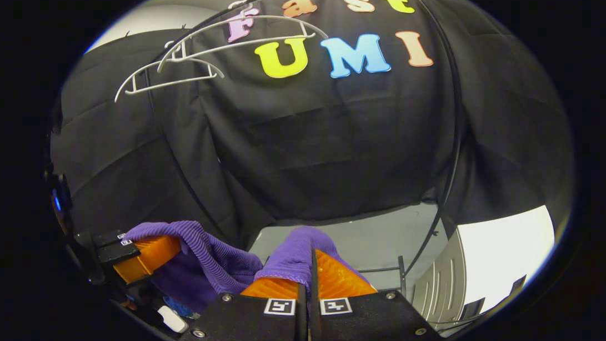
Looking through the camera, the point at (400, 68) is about 27 inches away.
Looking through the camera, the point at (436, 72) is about 25 inches away.
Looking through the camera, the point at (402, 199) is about 45 inches away.
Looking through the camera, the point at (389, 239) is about 41 inches away.
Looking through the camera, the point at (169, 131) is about 31 inches away.
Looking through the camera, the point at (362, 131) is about 37 inches away.
